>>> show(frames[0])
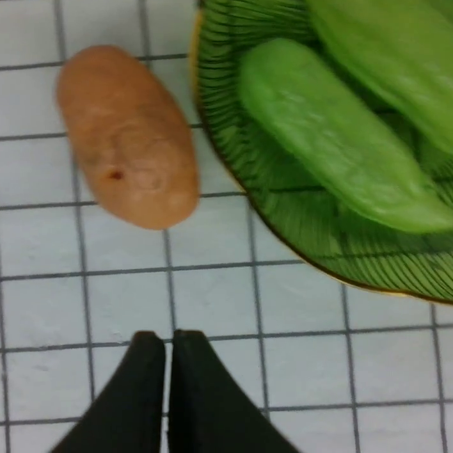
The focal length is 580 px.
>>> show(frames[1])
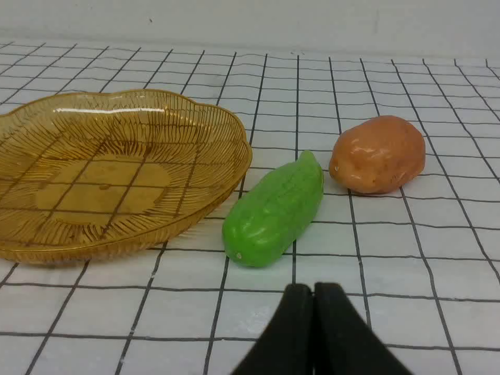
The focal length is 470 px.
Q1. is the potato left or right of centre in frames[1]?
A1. Right.

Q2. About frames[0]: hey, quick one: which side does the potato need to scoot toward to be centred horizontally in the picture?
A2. Right.

